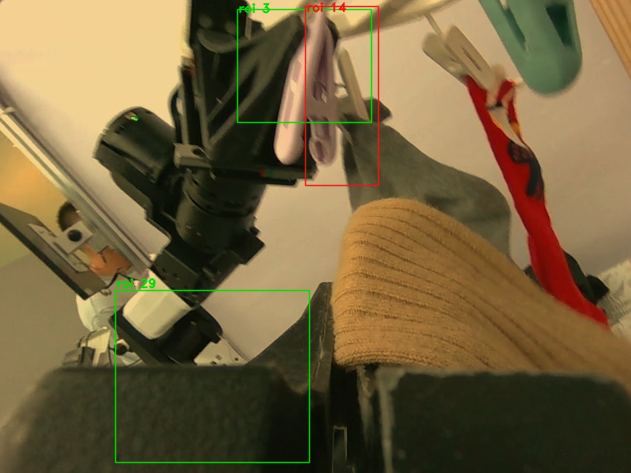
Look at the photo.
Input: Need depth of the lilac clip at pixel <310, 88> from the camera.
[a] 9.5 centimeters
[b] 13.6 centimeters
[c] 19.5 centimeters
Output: [c]
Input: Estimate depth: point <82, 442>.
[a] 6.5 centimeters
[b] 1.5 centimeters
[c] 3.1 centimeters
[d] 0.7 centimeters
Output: [c]
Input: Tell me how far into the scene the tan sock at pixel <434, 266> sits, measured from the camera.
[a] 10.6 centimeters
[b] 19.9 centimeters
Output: [a]
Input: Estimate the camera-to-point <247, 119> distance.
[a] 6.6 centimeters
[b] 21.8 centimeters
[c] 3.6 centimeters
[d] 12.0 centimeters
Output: [b]
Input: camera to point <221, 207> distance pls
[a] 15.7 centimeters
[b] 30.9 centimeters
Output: [b]
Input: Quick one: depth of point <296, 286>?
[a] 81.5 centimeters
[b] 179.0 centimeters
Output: [a]
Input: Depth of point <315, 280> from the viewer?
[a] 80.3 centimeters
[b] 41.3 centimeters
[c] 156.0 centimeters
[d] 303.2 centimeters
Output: [a]
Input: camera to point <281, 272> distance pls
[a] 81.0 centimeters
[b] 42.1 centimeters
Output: [a]
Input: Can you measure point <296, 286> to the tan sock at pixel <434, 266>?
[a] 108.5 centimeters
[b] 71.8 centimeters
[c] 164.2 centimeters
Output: [b]
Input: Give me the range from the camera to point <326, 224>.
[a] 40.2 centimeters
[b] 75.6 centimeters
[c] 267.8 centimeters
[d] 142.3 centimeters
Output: [b]
